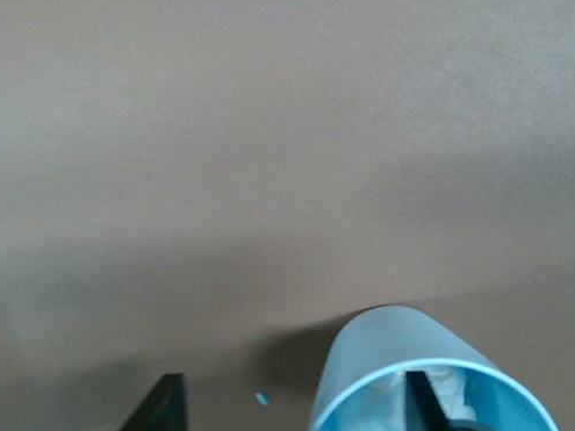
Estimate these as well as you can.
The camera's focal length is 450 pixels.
the white wad seen at (375, 425) alignment move from the gripper axis (cm): right 3.0, then down 2.1
sensor-to-white wad seen at (375, 425) distance (cm): 17.3
